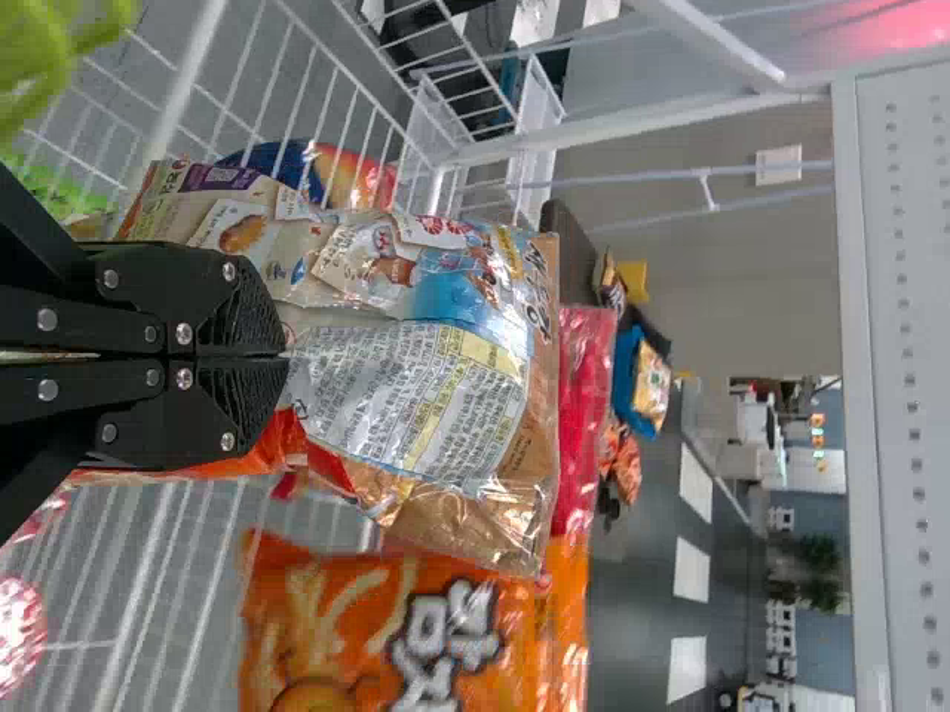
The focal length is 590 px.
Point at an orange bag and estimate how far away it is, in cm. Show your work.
Pixel: (351, 634)
Edge pixels: (245, 622), (533, 622)
Size in pixels = 533 - 245 = 288 px
Physical size ≈ 18.1 cm
Distance = focal length × physical size / size in pixels = 590 × 18.1 / 288 = 37.1 cm
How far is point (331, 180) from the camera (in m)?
0.496
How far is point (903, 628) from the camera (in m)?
0.295
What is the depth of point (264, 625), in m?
0.360
